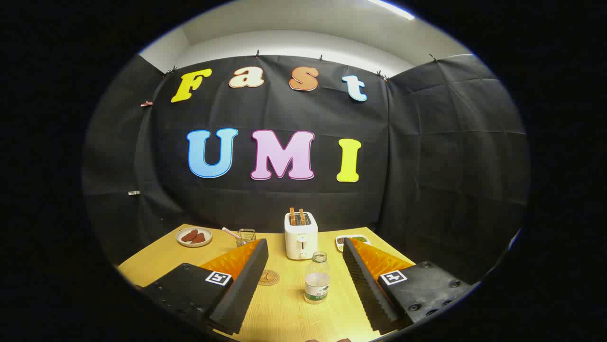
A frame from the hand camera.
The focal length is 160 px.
Question: How big is the depth gap between the point at [378, 103] and the point at [289, 202]? No need to be exact.
Answer: 13 cm.

Question: The point at [305, 131] closer than 200 cm to the lens?
Answer: Yep.

Question: What distance is the point at [245, 204] from the camera at? No need to be exact.
Answer: 78 cm.

Question: What's the range from the camera to the point at [237, 117]? No need to be exact.
Answer: 76 cm.

Question: In this picture, how far from the camera is the point at [333, 154]? No need to be exact.
Answer: 88 cm.

Question: Determine whether the point at [277, 125] is positioned at a distance of less than 50 cm from the camera.
Answer: Nope.

